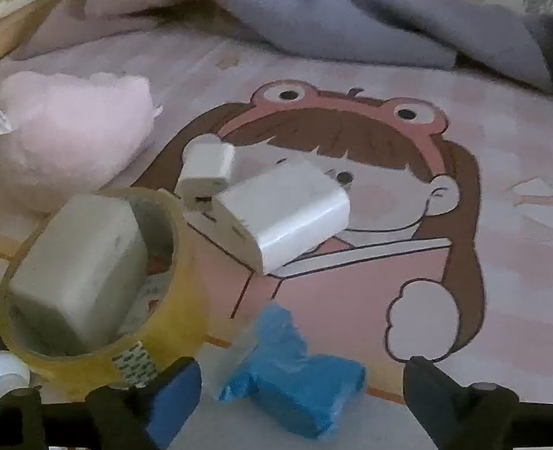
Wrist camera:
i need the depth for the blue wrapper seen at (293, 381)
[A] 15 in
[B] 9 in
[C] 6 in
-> [C] 6 in
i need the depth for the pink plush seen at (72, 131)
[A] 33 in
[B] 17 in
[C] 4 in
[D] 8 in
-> [D] 8 in
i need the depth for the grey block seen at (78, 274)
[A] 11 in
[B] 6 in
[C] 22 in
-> [B] 6 in
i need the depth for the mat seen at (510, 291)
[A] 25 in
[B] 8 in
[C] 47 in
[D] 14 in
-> [B] 8 in
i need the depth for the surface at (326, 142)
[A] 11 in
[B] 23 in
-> [A] 11 in
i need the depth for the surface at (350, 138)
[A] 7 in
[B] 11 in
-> [B] 11 in
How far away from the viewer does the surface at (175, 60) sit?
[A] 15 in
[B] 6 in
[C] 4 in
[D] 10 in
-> [A] 15 in
